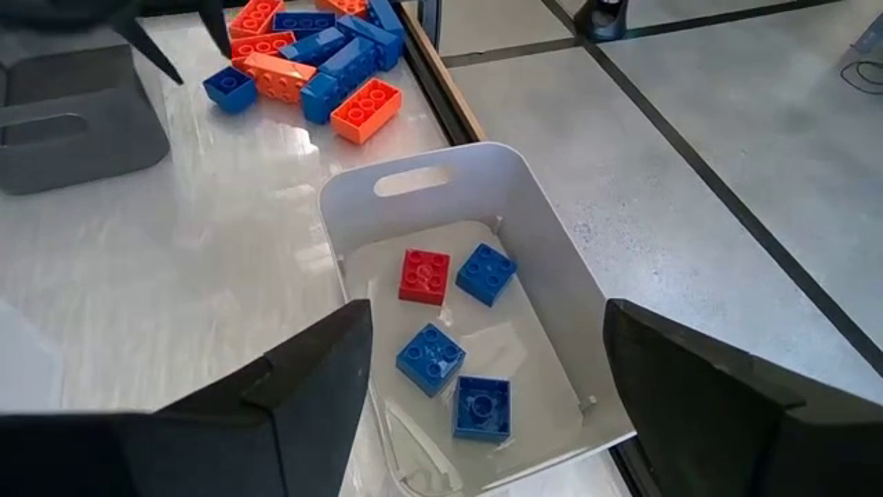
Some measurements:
How far should the jaws open to grab the blue block at pixel (431, 358) in inches?
1.3 in
What's the camera depth reading for the blue block at pixel (431, 358) in inches?
11.0 in
Report the depth value at the white tray at pixel (443, 200). In inches, please.
12.9 in
